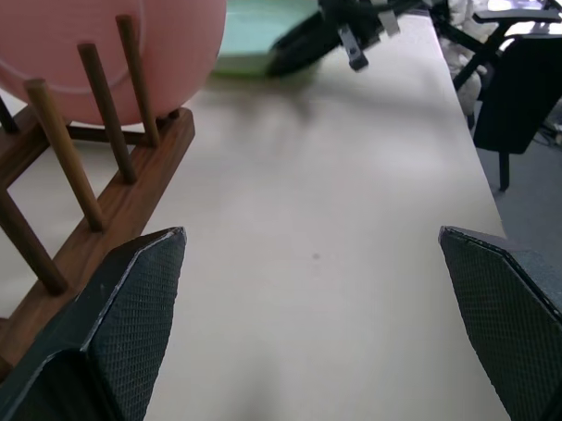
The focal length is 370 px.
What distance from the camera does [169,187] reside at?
235mm

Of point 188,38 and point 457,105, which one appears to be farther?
point 457,105

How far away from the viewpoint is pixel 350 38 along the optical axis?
0.279m

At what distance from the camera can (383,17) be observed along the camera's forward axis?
26.9cm

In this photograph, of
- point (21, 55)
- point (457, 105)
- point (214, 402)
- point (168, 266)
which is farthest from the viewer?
point (457, 105)

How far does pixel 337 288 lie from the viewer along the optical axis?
0.607 feet

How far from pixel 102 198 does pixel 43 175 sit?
0.071 meters

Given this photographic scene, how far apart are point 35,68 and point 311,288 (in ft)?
0.679

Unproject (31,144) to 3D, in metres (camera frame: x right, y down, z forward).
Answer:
(-0.170, -0.045, 0.245)

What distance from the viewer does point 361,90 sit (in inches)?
13.42

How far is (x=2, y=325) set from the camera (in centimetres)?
15.7

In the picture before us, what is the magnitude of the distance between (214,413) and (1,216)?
4.20 inches

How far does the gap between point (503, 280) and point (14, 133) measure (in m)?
0.286

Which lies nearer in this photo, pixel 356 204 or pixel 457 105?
pixel 356 204

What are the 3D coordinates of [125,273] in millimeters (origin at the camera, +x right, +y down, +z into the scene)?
(-29, 12, 69)

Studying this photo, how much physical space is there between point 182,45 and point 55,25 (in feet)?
0.228

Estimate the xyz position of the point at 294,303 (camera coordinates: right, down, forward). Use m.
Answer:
(0.007, 0.046, 0.178)

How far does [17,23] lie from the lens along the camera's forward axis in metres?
0.195

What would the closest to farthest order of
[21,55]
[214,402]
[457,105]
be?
[214,402]
[21,55]
[457,105]

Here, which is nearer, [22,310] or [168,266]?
[168,266]

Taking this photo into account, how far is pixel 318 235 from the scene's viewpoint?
0.690 feet

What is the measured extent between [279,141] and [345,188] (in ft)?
0.222

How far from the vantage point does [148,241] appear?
0.271ft
